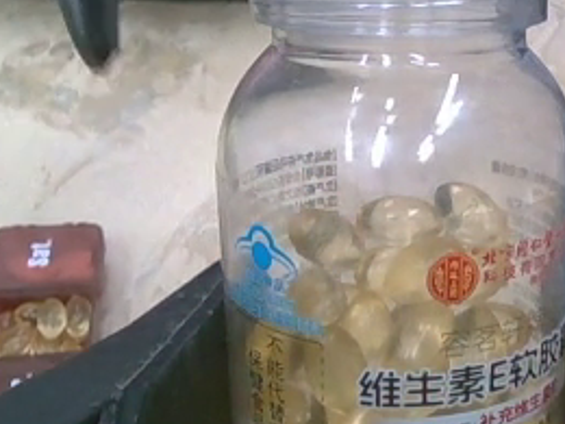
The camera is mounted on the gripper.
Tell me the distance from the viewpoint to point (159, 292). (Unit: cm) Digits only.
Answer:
34.7
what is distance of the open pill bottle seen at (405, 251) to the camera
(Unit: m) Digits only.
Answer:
0.098
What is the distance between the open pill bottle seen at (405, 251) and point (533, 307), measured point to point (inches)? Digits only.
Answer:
0.8
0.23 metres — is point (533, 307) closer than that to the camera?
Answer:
Yes.
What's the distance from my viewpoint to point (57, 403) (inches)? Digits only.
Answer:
3.6
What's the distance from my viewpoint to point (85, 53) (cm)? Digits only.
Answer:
12.4
